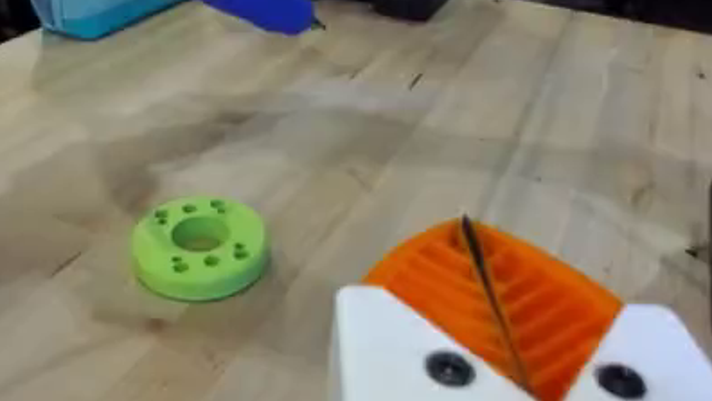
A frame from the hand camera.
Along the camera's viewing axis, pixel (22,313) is 373 mm out.
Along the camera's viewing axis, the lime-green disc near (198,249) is 426 mm out.
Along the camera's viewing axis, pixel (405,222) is 481 mm out.
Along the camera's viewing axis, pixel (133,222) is 453 mm out.
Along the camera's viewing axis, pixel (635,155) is 590 mm out.
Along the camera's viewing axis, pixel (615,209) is 518 mm out.
